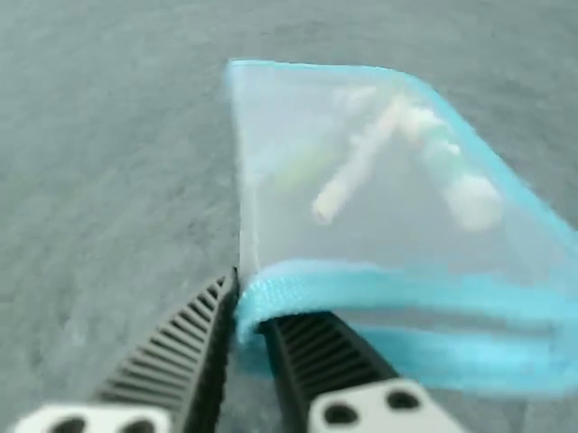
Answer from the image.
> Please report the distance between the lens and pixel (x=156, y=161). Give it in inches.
8.9 in
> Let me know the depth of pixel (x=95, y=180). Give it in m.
0.222 m
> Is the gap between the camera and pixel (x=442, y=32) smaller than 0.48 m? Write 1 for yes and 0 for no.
1
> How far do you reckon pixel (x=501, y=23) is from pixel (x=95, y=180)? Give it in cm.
27.7 cm
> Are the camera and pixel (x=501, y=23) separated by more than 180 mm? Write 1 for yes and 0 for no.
1
